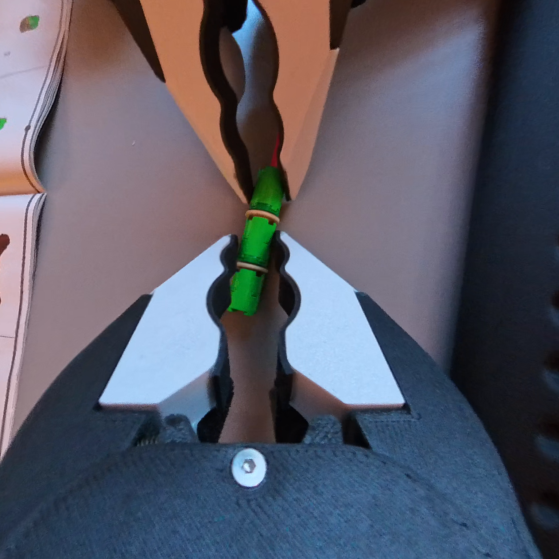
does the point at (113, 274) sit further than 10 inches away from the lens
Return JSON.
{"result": false}

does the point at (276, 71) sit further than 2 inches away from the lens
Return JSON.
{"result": true}

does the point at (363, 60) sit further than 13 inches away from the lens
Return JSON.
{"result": false}

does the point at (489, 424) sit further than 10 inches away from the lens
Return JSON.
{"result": false}

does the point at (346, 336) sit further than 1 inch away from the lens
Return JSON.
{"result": true}

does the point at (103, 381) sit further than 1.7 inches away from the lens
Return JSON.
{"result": true}

